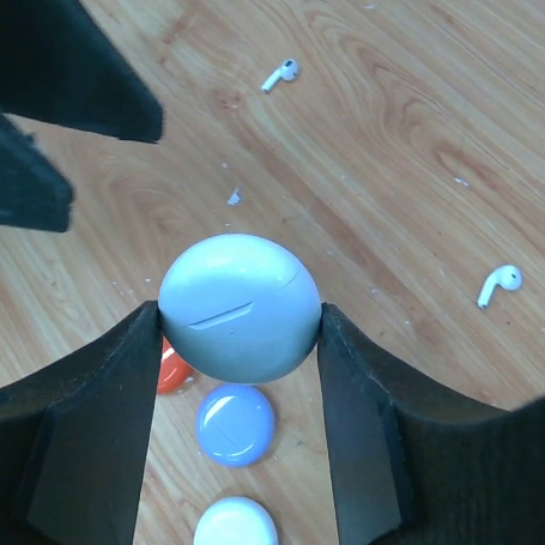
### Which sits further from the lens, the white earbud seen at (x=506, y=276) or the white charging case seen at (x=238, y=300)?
The white earbud

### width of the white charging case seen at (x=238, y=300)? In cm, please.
4.7 cm

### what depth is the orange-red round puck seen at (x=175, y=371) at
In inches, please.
11.7 in

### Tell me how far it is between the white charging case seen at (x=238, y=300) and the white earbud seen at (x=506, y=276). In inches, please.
9.0 in

